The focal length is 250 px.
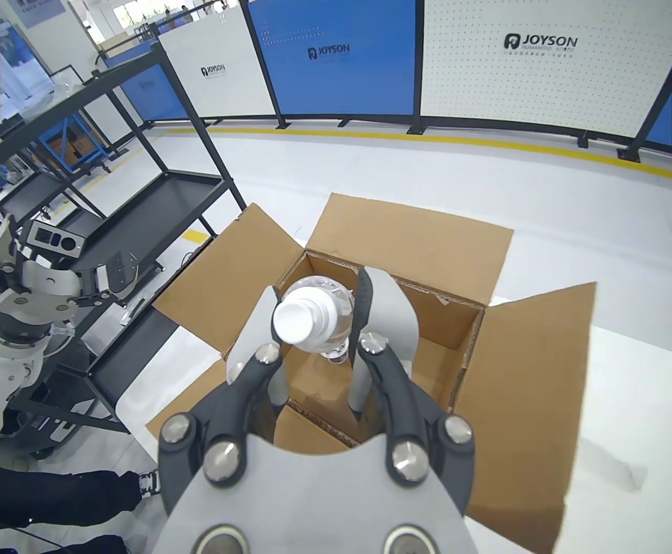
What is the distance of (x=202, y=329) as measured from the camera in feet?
1.21

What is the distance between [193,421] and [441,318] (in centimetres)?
39.9

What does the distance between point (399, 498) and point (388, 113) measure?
243.7 cm

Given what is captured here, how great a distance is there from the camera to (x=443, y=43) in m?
1.52

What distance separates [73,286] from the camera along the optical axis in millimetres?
280

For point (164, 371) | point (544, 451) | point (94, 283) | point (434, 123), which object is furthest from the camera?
point (434, 123)

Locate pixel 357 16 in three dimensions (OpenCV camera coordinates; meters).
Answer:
(0.197, -1.770, 1.576)

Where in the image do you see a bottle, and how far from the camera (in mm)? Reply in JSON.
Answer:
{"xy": [305, 321], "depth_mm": 92}

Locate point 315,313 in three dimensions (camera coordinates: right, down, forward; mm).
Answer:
(-5, 14, 96)

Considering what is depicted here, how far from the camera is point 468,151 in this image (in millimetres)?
1771

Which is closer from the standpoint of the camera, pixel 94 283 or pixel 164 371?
pixel 94 283

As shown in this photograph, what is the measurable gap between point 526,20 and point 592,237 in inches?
51.38

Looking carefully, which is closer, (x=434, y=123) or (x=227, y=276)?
(x=227, y=276)

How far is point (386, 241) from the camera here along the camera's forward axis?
408mm

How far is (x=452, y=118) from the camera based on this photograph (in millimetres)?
1855

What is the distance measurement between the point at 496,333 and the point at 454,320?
0.331ft

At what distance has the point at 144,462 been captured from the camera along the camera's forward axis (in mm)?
1044

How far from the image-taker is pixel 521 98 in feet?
5.18
